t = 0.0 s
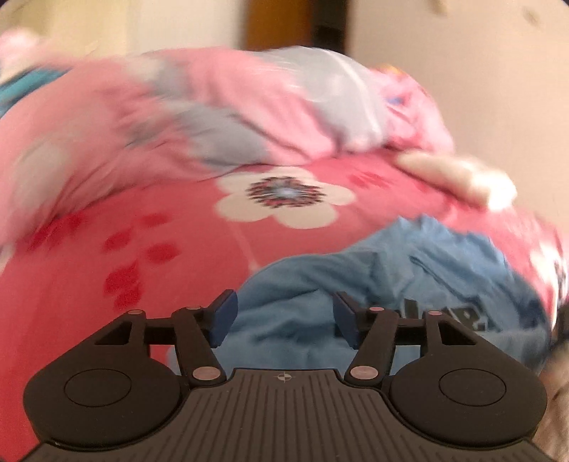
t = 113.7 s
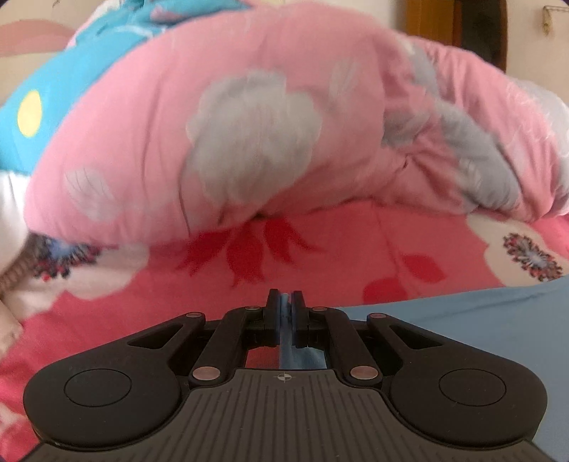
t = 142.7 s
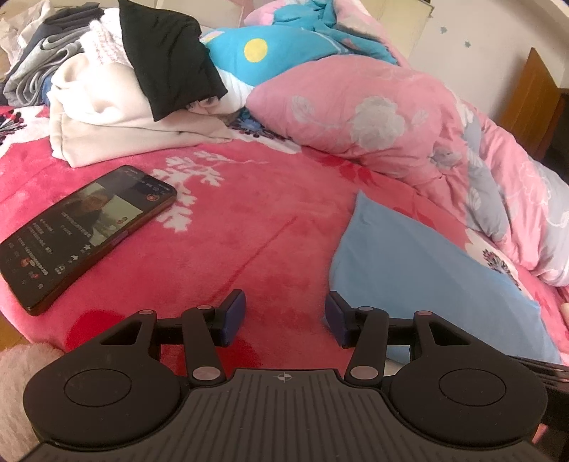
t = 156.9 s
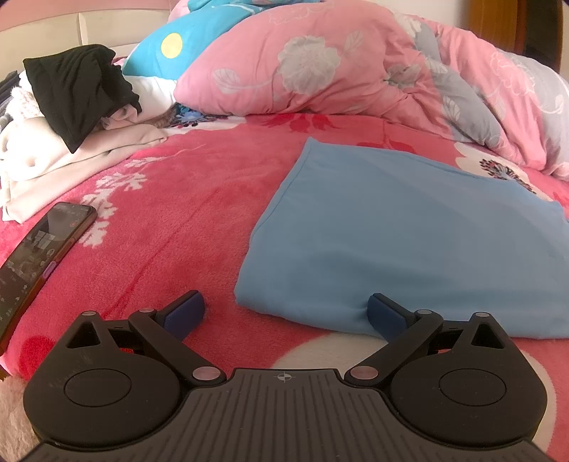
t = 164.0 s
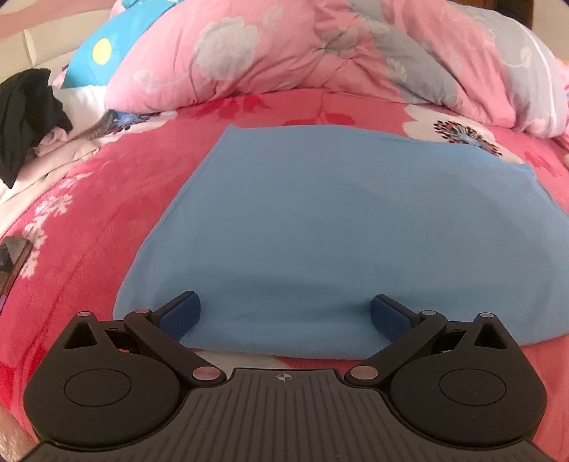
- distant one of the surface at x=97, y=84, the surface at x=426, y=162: the surface at x=97, y=84
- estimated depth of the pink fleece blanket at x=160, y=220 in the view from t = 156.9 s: 192 mm
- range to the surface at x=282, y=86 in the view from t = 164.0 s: 402 mm
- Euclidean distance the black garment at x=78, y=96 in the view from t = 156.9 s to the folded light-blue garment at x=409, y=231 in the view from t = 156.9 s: 367 mm
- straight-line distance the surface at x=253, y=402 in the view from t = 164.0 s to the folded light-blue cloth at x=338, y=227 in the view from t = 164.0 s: 147 mm
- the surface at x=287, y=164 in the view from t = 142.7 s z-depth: 389 mm
